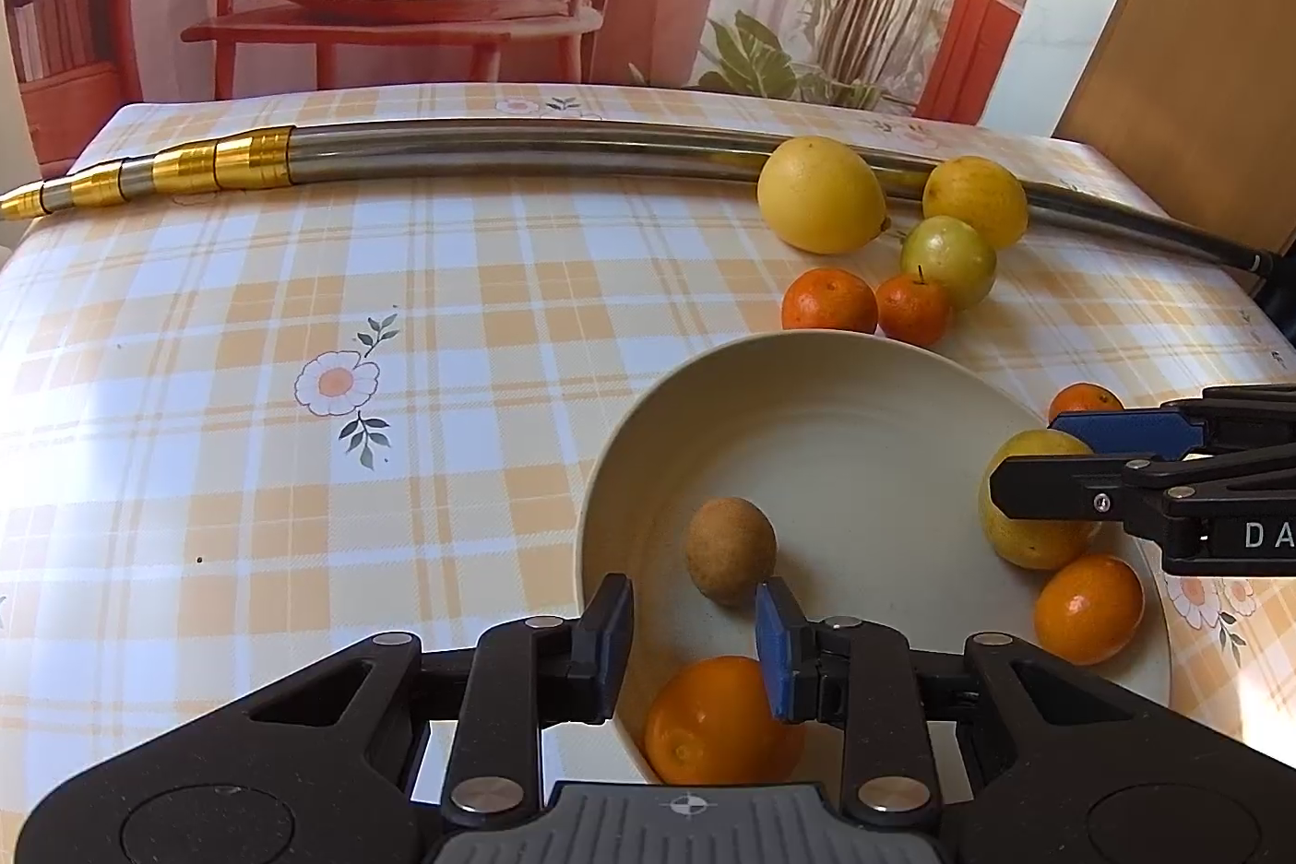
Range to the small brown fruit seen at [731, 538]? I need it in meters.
Measured from the camera, the small brown fruit seen at [731, 538] is 0.186 m away.

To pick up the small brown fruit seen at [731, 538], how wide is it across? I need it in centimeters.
The small brown fruit seen at [731, 538] measures 2.5 cm across.

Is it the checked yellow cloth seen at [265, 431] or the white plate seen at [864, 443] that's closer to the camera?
In the depth comparison of the checked yellow cloth seen at [265, 431] and the white plate seen at [864, 443], the closer one is the checked yellow cloth.

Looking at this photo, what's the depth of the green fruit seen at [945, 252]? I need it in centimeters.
The camera is separated from the green fruit seen at [945, 252] by 29.7 cm.

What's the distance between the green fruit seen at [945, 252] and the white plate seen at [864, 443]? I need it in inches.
From the green fruit seen at [945, 252] to the white plate seen at [864, 443] it is 4.5 in.

